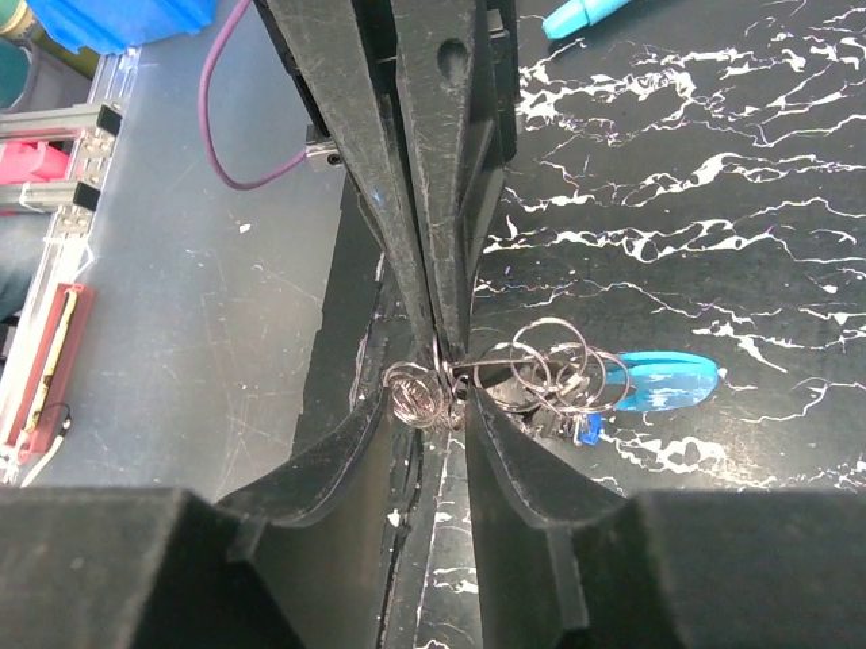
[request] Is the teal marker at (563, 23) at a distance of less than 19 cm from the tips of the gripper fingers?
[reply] No
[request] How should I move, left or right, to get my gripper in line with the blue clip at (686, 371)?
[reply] Right.
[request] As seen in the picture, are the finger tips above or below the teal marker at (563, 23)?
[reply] Below.
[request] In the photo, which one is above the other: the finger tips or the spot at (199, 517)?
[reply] The finger tips.
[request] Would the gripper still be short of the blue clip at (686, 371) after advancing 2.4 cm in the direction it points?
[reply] No
